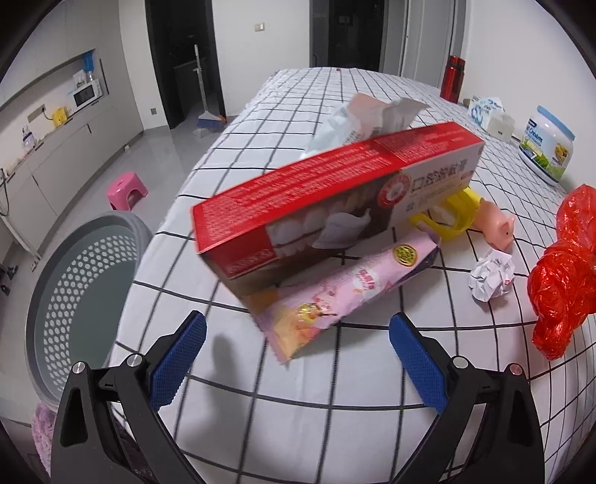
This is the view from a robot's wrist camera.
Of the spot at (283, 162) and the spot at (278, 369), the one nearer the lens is the spot at (278, 369).
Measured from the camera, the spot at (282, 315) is 11.5 cm away.
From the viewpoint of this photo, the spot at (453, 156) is 11.7 cm away.
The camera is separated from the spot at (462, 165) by 12.9 cm.
